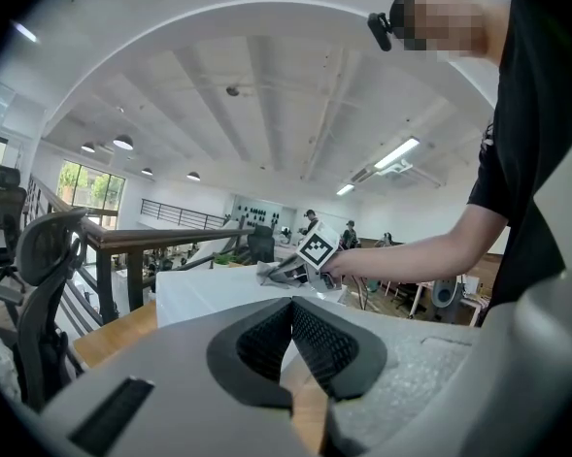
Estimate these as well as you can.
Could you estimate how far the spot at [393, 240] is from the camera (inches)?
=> Looks like 144.7 inches.
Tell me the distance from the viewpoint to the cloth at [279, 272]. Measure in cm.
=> 36.6 centimetres, roughly.
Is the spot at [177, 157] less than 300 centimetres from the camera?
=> Nope
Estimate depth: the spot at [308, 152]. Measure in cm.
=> 410.5 centimetres from the camera.
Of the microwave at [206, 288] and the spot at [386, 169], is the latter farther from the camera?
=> Yep
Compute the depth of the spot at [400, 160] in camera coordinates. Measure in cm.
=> The spot at [400, 160] sits about 219.6 centimetres away.
